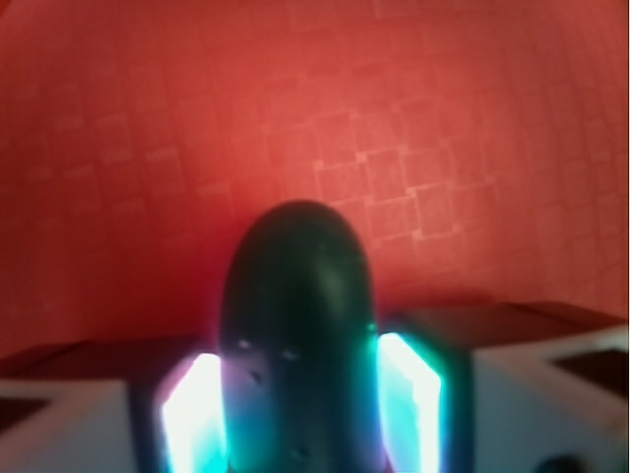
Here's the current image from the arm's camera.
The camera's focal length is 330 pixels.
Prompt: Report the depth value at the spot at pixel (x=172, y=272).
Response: roughly 2.4 in

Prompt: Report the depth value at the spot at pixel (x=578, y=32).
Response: roughly 2.5 in

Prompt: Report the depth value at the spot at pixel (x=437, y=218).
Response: roughly 2.5 in

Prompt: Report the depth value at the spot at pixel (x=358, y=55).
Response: roughly 2.4 in

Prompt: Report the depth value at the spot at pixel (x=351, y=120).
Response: roughly 2.4 in

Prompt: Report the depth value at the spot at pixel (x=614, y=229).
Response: roughly 2.7 in

